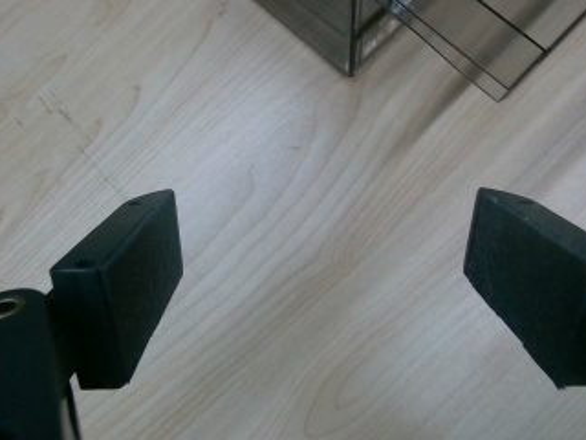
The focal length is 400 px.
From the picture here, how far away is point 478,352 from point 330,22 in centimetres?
18.6

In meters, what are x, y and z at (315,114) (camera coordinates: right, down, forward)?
(0.014, -0.063, 0.238)

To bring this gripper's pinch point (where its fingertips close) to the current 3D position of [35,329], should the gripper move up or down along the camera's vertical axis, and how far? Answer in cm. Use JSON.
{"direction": "down", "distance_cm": 2.2}

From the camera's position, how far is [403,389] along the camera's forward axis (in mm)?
201

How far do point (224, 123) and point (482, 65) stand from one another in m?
0.147

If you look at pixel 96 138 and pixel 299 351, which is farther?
pixel 96 138

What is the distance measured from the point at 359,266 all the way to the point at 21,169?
0.220 metres

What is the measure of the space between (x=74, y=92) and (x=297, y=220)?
0.172 meters

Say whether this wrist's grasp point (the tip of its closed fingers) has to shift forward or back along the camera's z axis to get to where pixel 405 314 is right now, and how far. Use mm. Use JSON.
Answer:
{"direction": "forward", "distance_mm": 101}

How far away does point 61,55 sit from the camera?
26.8 centimetres

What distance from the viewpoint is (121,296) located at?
0.248 ft

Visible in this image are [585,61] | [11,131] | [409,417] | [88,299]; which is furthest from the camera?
[11,131]

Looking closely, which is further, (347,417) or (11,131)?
(11,131)

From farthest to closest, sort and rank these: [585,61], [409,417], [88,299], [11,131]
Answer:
1. [11,131]
2. [585,61]
3. [409,417]
4. [88,299]

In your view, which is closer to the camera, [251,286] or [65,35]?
[251,286]

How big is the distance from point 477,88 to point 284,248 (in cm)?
14.6

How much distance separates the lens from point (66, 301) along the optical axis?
0.071 metres

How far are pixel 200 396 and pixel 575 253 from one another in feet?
0.634

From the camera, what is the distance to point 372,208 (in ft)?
0.729

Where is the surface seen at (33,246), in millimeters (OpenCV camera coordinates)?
(-157, 16, 240)

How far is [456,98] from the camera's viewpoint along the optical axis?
231mm

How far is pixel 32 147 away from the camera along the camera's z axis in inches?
10.04

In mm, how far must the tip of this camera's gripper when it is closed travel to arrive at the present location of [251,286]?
124

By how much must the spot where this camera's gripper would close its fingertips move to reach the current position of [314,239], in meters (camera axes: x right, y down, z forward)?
(0.006, 0.015, 0.115)

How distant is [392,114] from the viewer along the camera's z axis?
233 millimetres

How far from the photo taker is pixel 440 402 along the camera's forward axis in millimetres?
197

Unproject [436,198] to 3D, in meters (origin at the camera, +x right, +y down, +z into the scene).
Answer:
(0.080, -0.012, 0.219)
